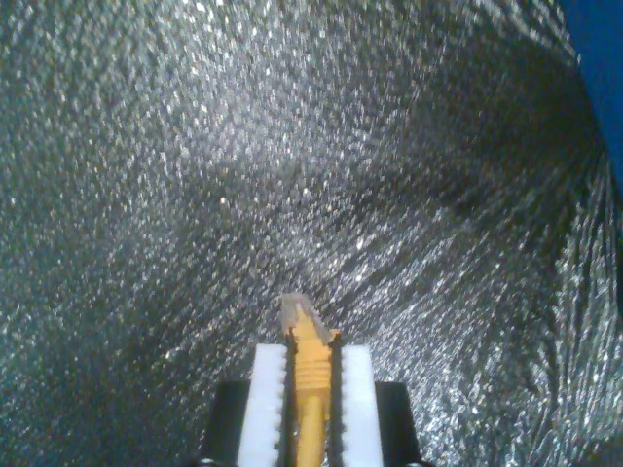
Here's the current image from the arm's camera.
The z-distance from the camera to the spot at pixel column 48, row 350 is 34.4 centimeters.
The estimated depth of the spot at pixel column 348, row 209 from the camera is 35.9 centimeters.
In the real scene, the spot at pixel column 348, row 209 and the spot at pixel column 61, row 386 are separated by 19.6 centimeters, point to point.
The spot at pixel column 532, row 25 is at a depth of 37.1 centimeters.
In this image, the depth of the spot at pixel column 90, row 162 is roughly 35.0 centimeters.
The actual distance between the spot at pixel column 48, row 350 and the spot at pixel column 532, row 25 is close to 35.0 centimeters.
